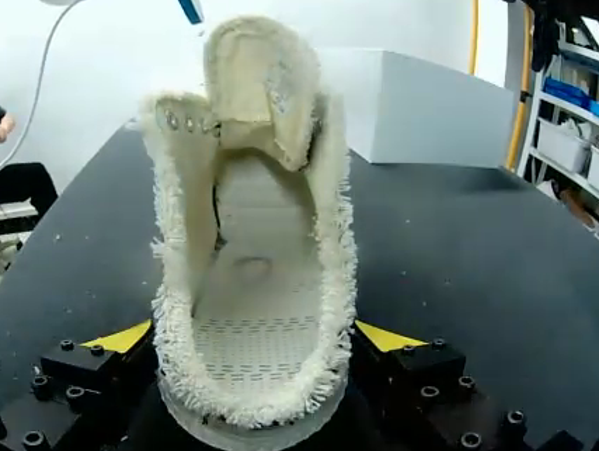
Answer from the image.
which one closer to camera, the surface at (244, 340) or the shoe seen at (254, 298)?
the surface at (244, 340)
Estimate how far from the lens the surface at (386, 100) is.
approx. 31.8 cm
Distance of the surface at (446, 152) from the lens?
approx. 38.5 cm
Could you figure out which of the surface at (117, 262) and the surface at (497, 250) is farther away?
the surface at (497, 250)
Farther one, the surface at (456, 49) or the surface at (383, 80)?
the surface at (456, 49)
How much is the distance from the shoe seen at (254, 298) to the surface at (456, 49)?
approx. 210.4 cm
